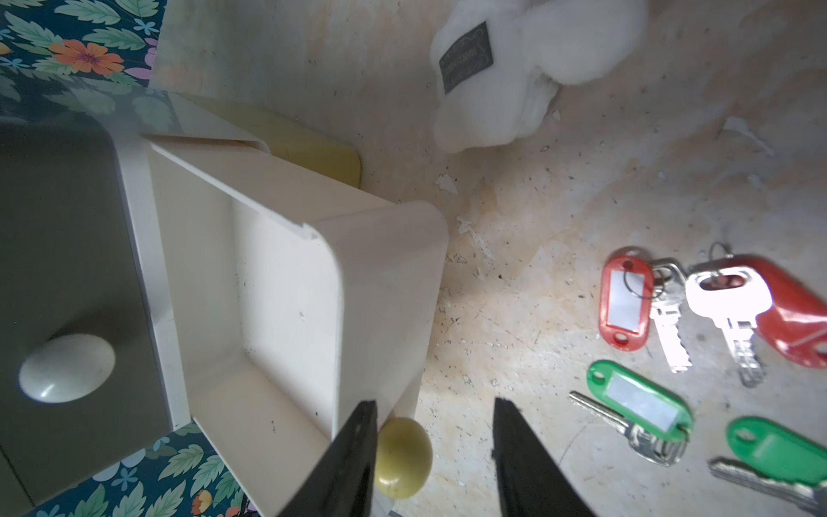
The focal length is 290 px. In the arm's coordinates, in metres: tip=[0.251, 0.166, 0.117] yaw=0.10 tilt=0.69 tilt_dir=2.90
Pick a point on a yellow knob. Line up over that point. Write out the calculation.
Yellow knob: pixel (402, 456)
Where the gripper would land: (538, 304)
Gap right in the image ≈ -0.021 m
Gap up in the image ≈ -0.037 m
Image right, in the arm's axes = (cos(yaw), sin(yaw)) = (cos(0.10), sin(0.10)) = (0.995, 0.100)
Image up, in the arm's axes = (-sin(yaw), cos(yaw)) = (-0.100, 0.995)
Move = gap right × image right + gap up × image up = -0.021 × (0.995, 0.100) + (-0.037) × (-0.100, 0.995) = (-0.017, -0.039) m
Goal = tip + move = (0.251, 0.166) + (-0.017, -0.039) = (0.234, 0.127) m
Distance to move = √((-0.017)² + (-0.039)²) = 0.043 m
Already lined up (within 0.02 m)? 0.043 ≥ 0.02, so no
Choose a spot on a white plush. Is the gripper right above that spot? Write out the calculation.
White plush: pixel (528, 66)
Where the gripper would land: (538, 304)
Gap right in the image ≈ -0.004 m
Gap up in the image ≈ 0.114 m
Image right, in the arm's axes = (cos(yaw), sin(yaw)) = (cos(0.10), sin(0.10)) = (0.995, 0.100)
Image up, in the arm's axes = (-sin(yaw), cos(yaw)) = (-0.100, 0.995)
Move = gap right × image right + gap up × image up = -0.004 × (0.995, 0.100) + 0.114 × (-0.100, 0.995) = (-0.015, 0.113) m
Goal = tip + move = (0.251, 0.166) + (-0.015, 0.113) = (0.236, 0.279) m
Distance to move = √((-0.015)² + 0.113²) = 0.114 m
Lined up (within 0.02 m)? 0.114 ≥ 0.02, so no
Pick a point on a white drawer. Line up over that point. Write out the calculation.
White drawer: pixel (286, 286)
Where the gripper would land: (538, 304)
Gap right in the image ≈ -0.142 m
Gap up in the image ≈ 0.002 m
Image right, in the arm's axes = (cos(yaw), sin(yaw)) = (cos(0.10), sin(0.10)) = (0.995, 0.100)
Image up, in the arm's axes = (-sin(yaw), cos(yaw)) = (-0.100, 0.995)
Move = gap right × image right + gap up × image up = -0.142 × (0.995, 0.100) + 0.002 × (-0.100, 0.995) = (-0.141, -0.012) m
Goal = tip + move = (0.251, 0.166) + (-0.141, -0.012) = (0.110, 0.154) m
Distance to move = √((-0.141)² + (-0.012)²) = 0.142 m
Already lined up (within 0.02 m)? 0.142 ≥ 0.02, so no
